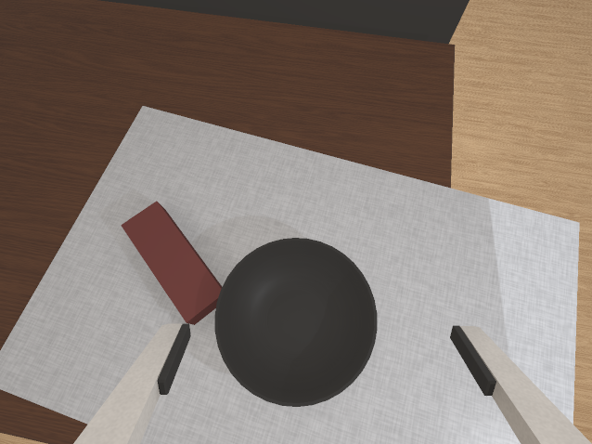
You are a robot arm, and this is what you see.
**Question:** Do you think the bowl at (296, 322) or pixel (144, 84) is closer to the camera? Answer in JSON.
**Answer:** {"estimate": "bowl at (296, 322)"}

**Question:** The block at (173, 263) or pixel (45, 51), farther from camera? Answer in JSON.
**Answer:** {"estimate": "pixel (45, 51)"}

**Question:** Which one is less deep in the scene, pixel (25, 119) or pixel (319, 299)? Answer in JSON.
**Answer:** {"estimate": "pixel (319, 299)"}

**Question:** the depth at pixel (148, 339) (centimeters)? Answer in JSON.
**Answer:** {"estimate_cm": 38.3}

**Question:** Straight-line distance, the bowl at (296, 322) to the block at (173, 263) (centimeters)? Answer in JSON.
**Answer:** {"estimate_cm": 15.0}

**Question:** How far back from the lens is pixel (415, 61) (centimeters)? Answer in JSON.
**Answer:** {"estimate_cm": 51.8}

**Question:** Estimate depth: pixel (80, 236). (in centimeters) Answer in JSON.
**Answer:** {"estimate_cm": 42.6}

